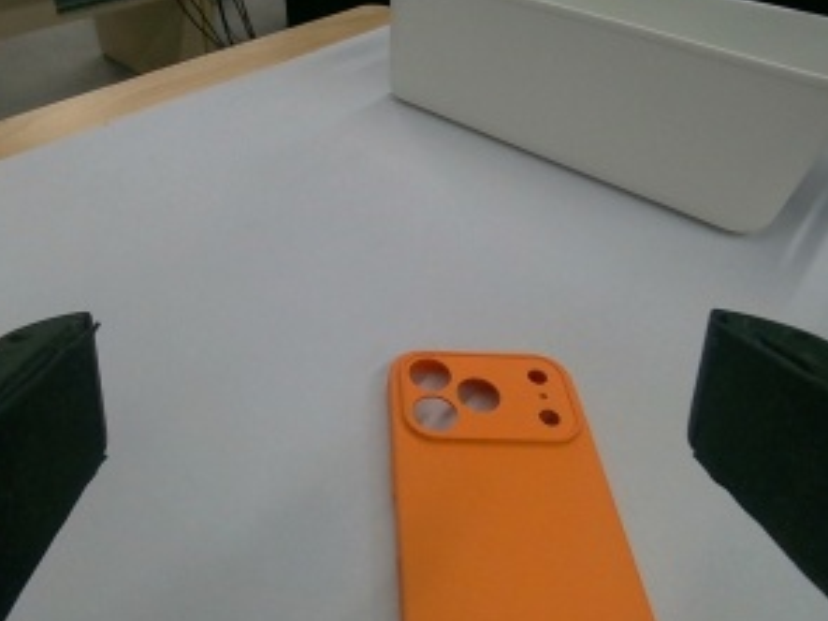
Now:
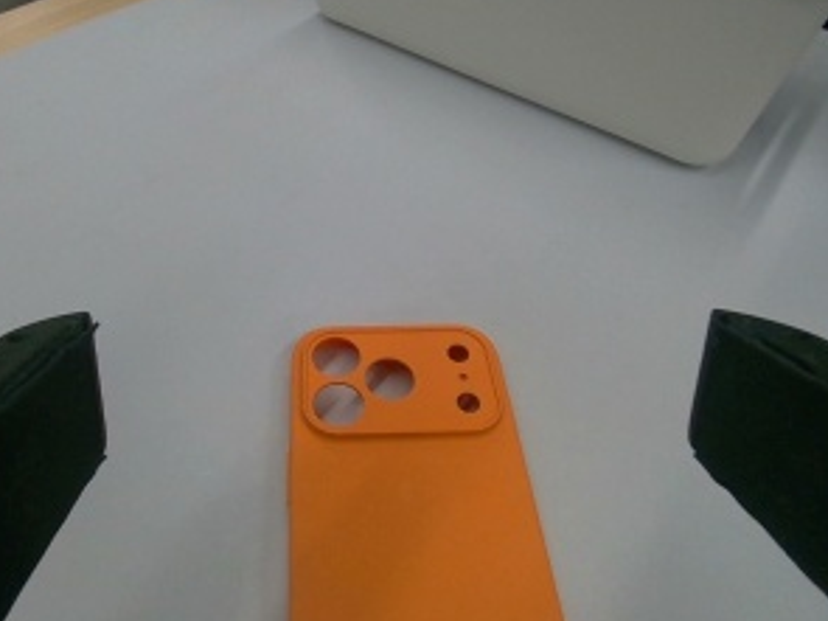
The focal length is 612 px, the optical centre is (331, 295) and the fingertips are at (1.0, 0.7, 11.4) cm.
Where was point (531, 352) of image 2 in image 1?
[601, 382]
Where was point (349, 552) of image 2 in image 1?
[452, 537]
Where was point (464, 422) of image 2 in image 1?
[547, 434]
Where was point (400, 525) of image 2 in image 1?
[496, 516]
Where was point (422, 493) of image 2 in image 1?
[514, 490]
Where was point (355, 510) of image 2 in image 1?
[455, 501]
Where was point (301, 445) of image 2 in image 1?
[403, 445]
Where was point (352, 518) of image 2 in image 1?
[453, 508]
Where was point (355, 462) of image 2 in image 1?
[451, 461]
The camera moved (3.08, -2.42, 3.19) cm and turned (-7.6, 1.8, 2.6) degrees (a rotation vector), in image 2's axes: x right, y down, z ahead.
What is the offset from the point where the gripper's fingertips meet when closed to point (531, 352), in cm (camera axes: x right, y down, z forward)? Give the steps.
In image 1: (601, 382)
Lens distortion: small
Without the rotation = (601, 382) rotated by (7.6, -1.8, -2.6) degrees = (578, 288)
Shift in y = 288 - 352 = -64 px
Pixels from centre = 288 - 295 = -7 px
Depth = (focal length * move down - pixels from centre * move ahead) / shift = (612 * (-2.42) - (-7) * 3.19) / (-64) = (-1481.04 - (-22.33)) / (-64) = -1458.71 / (-64) = 22.8 cm
Right of the camera = (x - centre x) * depth / focal length = (531 - 331) * 22.8 / 612 = 7.5 cm
Down from the camera = (y - centre y) * depth / focal length = (352 - 295) * 22.8 / 612 = 2.1 cm
From the fingertips = (right, down, depth) - fingertips = (7.5, 2.1, 22.8) - (1.0, 0.7, 11.4) = (6.5, 1.4, 11.4) cm
Is that point where the fingertips would close? no
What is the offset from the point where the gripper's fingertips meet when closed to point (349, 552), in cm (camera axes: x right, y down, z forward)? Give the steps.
In image 1: (452, 537)
Lens distortion: small
Without the rotation = (452, 537) rotated by (7.6, -1.8, -2.6) degrees = (436, 441)
Shift in y = 441 - 552 = -111 px
Pixels from centre = 441 - 295 = 146 px
Depth = (focal length * move down - pixels from centre * move ahead) / shift = (612 * (-2.42) - 146 * 3.19) / (-111) = (-1481.04 - 465.74) / (-111) = -1946.78 / (-111) = 17.5 cm
Right of the camera = (x - centre x) * depth / focal length = (349 - 331) * 17.5 / 612 = 0.5 cm
Down from the camera = (y - centre y) * depth / focal length = (552 - 295) * 17.5 / 612 = 7.3 cm
From the fingertips = (right, down, depth) - fingertips = (0.5, 7.3, 17.5) - (1.0, 0.7, 11.4) = (-0.5, 6.6, 6.1) cm
Is that point where the fingertips would close? no
